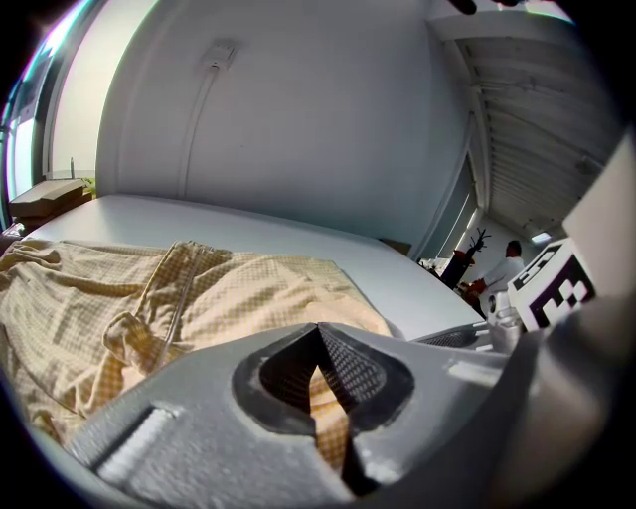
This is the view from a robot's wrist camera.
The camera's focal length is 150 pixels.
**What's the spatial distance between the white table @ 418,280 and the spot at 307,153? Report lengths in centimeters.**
roughly 60.0 centimetres

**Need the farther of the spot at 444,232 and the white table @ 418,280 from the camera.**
the spot at 444,232

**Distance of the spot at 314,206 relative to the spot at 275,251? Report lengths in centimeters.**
roughly 40.0 centimetres

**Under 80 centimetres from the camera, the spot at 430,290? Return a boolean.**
true

